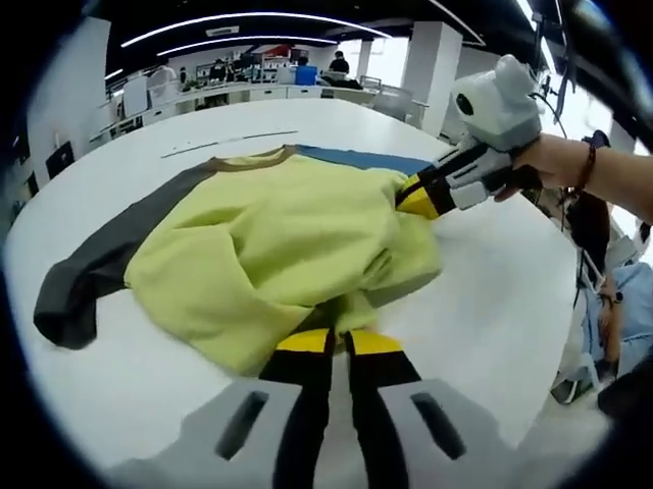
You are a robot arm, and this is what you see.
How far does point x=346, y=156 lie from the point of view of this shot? 12.6 inches
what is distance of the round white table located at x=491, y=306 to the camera 5.8 inches
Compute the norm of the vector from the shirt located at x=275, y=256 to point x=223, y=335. 2.2 inches
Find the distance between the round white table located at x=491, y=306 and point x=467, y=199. 3.8 inches
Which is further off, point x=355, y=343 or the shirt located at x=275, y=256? the shirt located at x=275, y=256
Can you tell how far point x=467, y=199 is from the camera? 6.2 inches
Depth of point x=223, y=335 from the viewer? 4.0 inches
